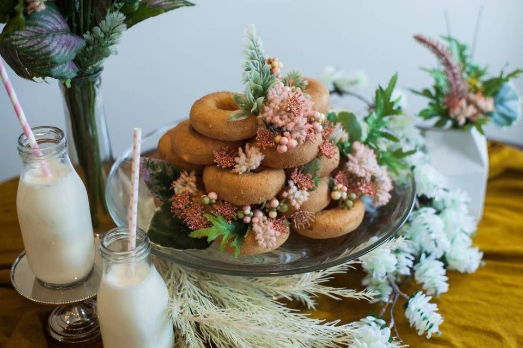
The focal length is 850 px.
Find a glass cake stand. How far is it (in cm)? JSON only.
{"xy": [280, 258], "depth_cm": 80.5}
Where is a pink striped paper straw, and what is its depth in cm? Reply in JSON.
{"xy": [134, 188], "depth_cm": 67.4}
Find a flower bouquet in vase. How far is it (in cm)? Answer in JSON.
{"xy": [464, 116], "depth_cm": 97.1}
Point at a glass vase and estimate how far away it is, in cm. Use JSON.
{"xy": [89, 140], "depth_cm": 84.2}
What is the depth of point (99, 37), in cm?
76.6
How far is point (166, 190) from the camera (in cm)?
82.3
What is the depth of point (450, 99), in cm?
97.5
